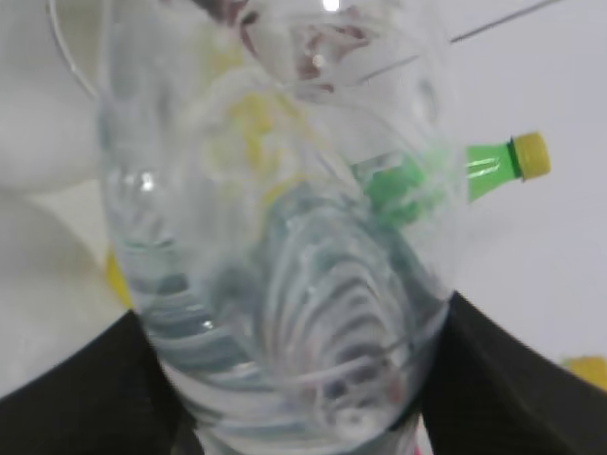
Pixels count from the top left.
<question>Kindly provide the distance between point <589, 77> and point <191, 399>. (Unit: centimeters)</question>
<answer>44.1 centimetres.</answer>
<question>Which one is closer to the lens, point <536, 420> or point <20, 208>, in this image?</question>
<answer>Point <536, 420>.</answer>
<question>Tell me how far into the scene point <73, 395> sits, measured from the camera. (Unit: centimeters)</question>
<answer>7.2 centimetres.</answer>
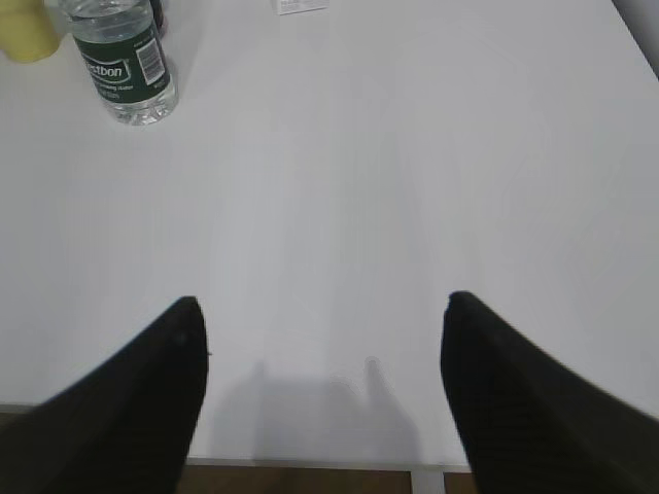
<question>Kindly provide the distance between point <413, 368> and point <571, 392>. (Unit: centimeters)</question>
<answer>23.7 centimetres.</answer>
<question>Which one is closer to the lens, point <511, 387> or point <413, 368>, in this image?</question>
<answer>Point <511, 387>.</answer>
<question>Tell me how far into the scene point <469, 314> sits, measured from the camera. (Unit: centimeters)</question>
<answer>10.4 centimetres.</answer>
